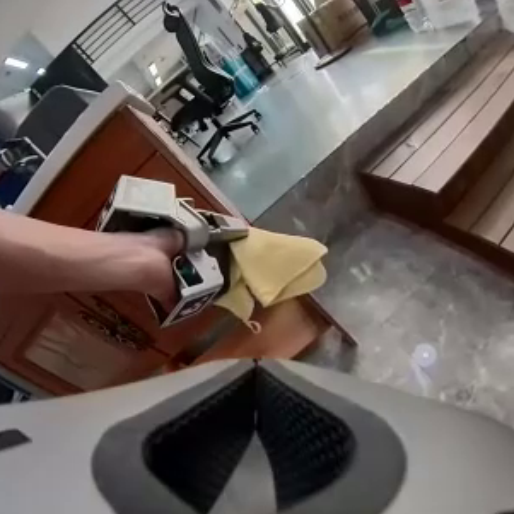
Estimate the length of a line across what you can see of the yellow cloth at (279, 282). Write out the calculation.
Actual span: about 12.7 cm
Edges: (231, 269), (312, 291)
Span in the image = sqrt((312 - 231)^2 + (291 - 269)^2) = 84 px
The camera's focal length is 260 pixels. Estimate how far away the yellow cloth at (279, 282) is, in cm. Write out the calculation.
Distance from the camera = focal length * actual span / span in the image = 260 * 12.7 / 84 = 39.3 cm
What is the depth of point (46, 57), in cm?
375.6
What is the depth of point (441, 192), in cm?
56.2
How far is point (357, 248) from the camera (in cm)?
87.3
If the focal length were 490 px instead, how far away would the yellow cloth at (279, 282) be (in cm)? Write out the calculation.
Distance from the camera = focal length * actual span / span in the image = 490 * 12.7 / 84 = 74.1 cm
